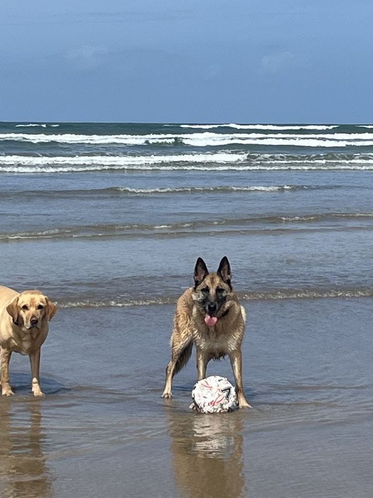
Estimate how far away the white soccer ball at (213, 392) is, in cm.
632.0
